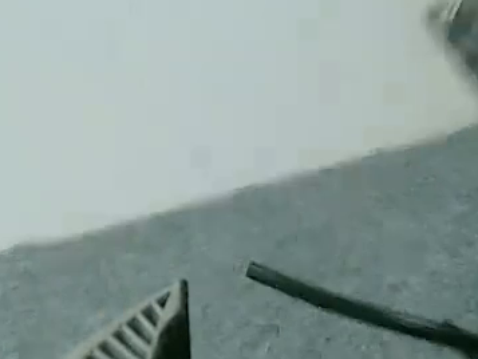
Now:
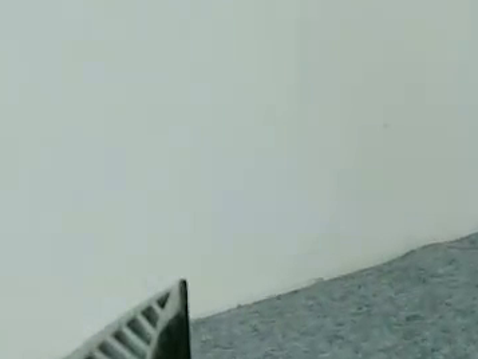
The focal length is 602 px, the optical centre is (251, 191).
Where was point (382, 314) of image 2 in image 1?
[450, 184]
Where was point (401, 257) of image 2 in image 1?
[472, 129]
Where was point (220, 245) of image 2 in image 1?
[277, 111]
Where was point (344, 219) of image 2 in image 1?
[413, 85]
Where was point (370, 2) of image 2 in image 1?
out of view
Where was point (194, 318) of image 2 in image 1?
[249, 186]
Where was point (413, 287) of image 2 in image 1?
out of view
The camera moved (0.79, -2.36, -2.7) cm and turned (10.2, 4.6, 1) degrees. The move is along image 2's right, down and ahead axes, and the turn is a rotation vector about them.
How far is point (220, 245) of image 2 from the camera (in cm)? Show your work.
In image 1: (277, 111)
Lens distortion: small
With the camera's turn undone = (277, 111) rotated by (-10.2, -4.6, -1) degrees = (228, 219)
Disparity in y = 219 - 245 = -26 px
Pixels from centre = 219 - 191 = 28 px
Depth = (focal length * move down - pixels from centre * move ahead) / disparity = (602 * (-2.36) - 28 * (-2.7)) / (-26) = (-1420.72 - (-75.6)) / (-26) = -1345.12 / (-26) = 51.7 cm
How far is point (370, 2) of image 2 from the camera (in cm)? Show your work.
In image 1: out of view, so can't triangulate
Estimated depth: about 49.5 cm
